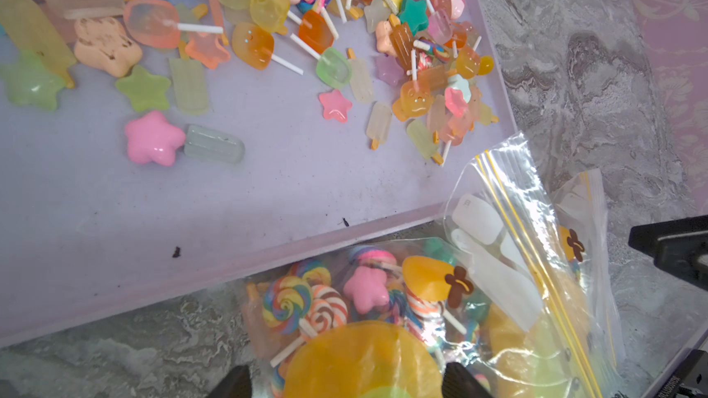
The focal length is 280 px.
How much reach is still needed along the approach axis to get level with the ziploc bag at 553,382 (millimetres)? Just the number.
36
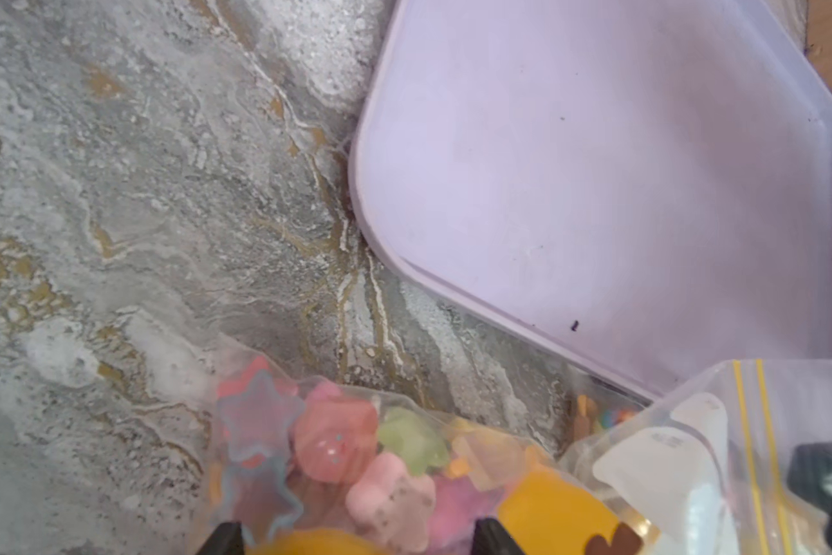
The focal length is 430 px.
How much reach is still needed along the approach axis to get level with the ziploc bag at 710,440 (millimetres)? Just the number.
37
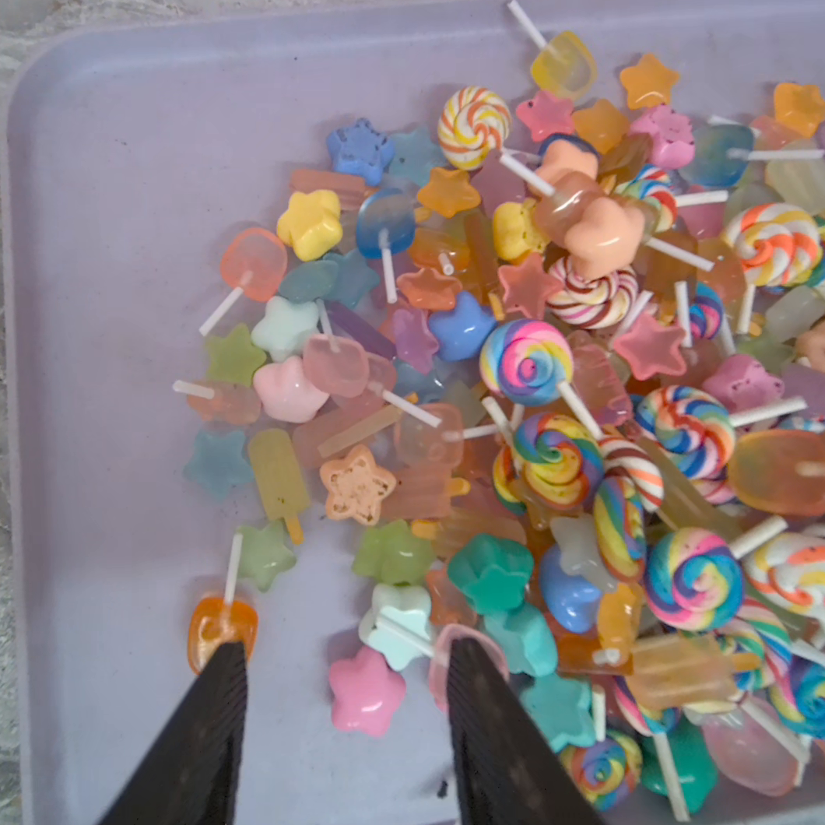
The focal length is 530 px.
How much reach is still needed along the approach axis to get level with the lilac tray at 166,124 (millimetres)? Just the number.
146
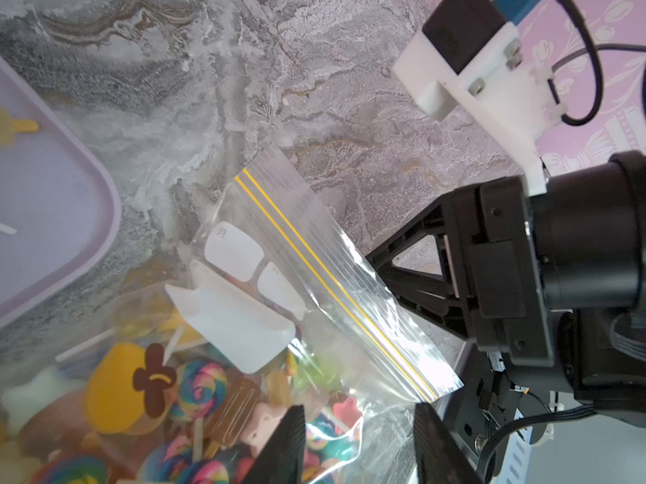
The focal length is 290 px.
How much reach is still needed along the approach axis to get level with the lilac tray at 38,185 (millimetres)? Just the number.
64
